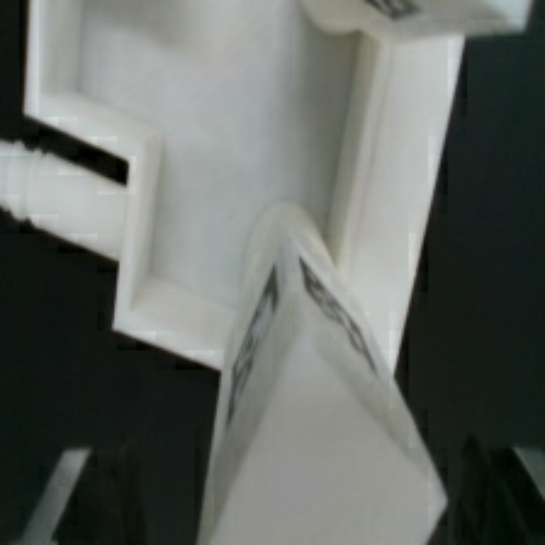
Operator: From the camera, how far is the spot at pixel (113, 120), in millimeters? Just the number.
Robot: 128
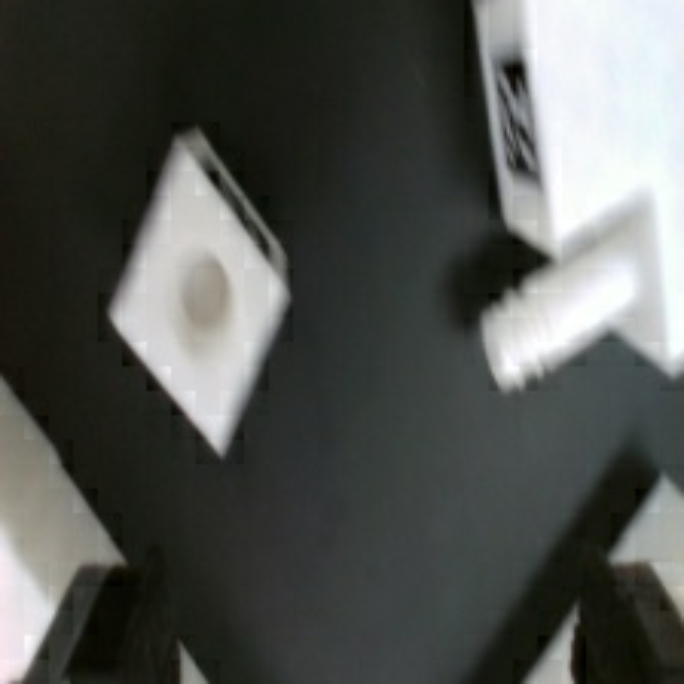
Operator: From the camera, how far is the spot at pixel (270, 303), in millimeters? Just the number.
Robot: 124
